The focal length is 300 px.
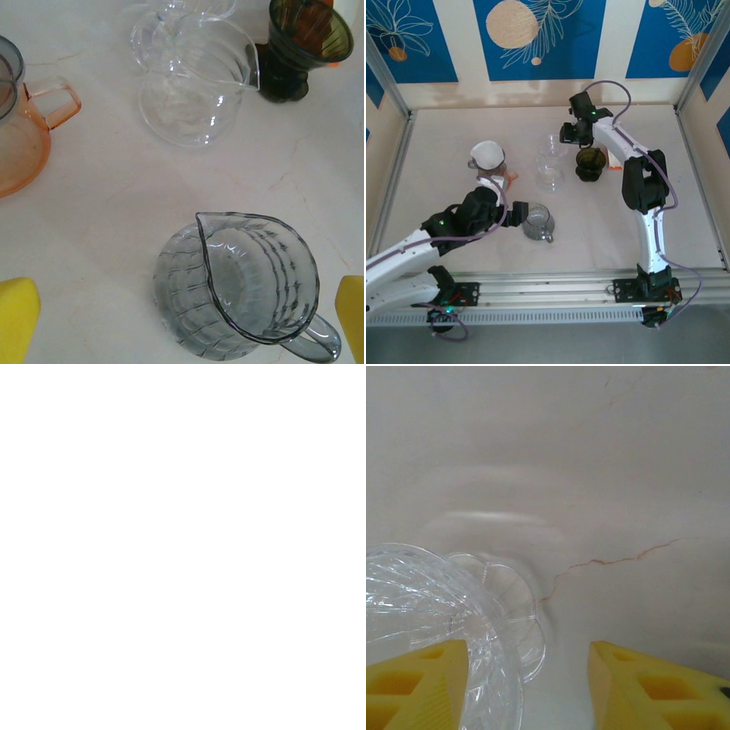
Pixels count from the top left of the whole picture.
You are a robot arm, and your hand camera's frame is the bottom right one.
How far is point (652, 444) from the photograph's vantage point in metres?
0.17

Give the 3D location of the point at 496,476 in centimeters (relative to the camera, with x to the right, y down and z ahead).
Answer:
(-3.3, -4.5, 18.8)

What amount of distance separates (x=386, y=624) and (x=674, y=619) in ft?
0.61

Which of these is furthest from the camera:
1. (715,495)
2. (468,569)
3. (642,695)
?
(468,569)

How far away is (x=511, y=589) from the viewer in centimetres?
18.7

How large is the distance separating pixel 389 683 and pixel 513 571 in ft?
0.40

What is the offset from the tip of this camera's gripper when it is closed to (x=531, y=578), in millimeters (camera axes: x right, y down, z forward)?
(-4, -15, 91)

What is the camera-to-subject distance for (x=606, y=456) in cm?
17.6

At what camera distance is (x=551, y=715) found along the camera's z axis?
183 millimetres

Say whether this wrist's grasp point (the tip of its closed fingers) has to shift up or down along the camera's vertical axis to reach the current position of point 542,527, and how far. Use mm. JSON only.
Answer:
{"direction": "up", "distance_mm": 46}

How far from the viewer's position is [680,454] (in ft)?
0.55

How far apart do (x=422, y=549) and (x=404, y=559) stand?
0.049 feet

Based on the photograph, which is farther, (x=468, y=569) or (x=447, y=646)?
(x=468, y=569)

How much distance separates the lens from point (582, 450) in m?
0.18

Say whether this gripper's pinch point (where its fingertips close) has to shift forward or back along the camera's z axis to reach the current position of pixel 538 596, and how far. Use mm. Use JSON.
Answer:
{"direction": "forward", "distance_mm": 90}

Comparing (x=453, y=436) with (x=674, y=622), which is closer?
(x=674, y=622)

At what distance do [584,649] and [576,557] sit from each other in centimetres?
5.5

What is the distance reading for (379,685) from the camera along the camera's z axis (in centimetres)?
6.6

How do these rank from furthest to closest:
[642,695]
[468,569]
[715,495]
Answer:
[468,569] → [715,495] → [642,695]

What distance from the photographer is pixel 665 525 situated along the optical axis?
17.1 centimetres

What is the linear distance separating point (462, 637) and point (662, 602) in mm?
123

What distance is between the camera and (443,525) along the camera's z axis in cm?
19.4

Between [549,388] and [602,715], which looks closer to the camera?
[602,715]

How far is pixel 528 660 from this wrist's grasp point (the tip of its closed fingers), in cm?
9.9

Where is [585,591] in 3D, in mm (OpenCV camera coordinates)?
(22, 25, 179)

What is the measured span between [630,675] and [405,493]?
0.19 meters

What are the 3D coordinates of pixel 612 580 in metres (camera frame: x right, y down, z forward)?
(0.037, 0.019, 0.176)
